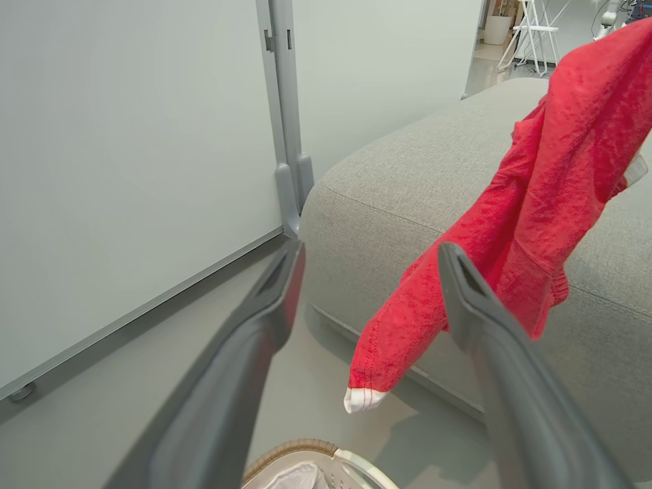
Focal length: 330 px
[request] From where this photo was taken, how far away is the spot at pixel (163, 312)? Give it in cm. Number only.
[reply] 72.7
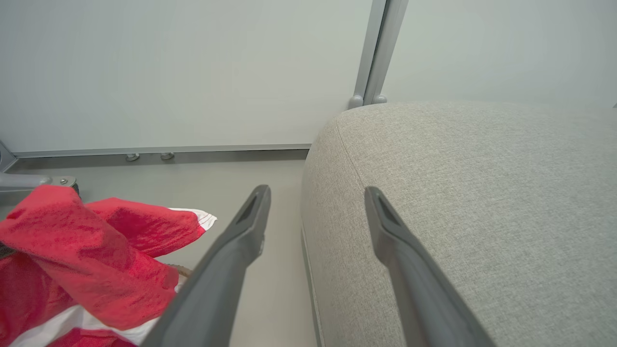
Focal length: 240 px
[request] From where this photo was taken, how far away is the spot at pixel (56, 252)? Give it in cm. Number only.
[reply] 16.0
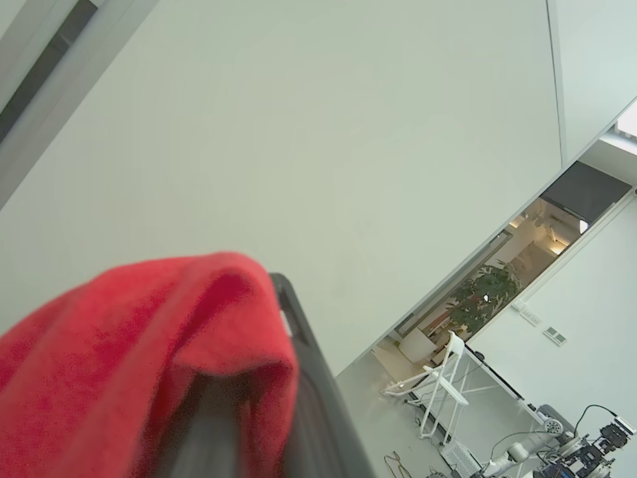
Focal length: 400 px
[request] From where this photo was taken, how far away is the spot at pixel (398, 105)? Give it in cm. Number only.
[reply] 66.1
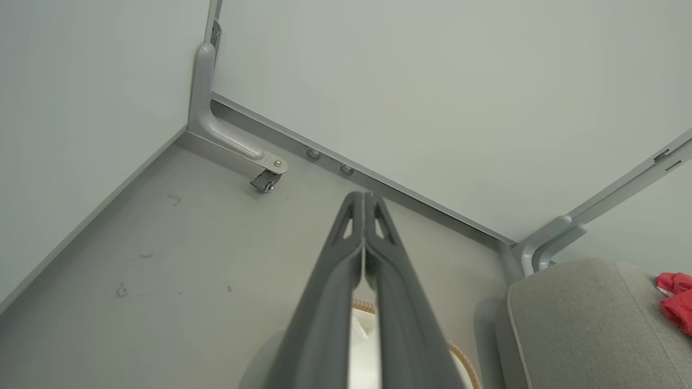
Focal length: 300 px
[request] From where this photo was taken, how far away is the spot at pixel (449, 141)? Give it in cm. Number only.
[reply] 66.9
